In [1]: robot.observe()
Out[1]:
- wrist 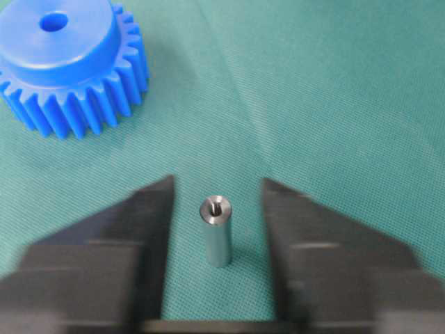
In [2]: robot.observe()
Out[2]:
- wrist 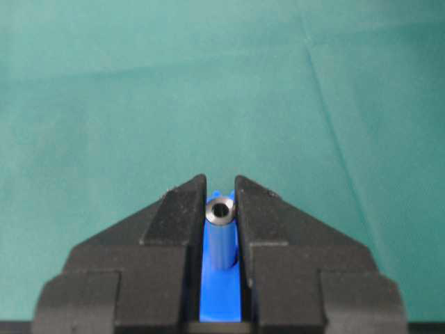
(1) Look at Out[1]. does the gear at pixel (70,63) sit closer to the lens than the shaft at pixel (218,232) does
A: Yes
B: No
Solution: B
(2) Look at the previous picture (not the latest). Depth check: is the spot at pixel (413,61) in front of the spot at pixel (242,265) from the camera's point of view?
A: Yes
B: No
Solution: B
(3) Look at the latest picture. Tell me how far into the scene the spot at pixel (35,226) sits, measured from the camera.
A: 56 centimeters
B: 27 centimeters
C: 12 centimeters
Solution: B
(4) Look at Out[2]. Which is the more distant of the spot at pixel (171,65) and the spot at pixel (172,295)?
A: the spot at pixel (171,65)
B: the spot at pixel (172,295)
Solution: A
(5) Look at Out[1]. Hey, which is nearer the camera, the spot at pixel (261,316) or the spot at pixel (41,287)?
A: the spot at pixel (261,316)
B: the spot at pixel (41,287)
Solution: B
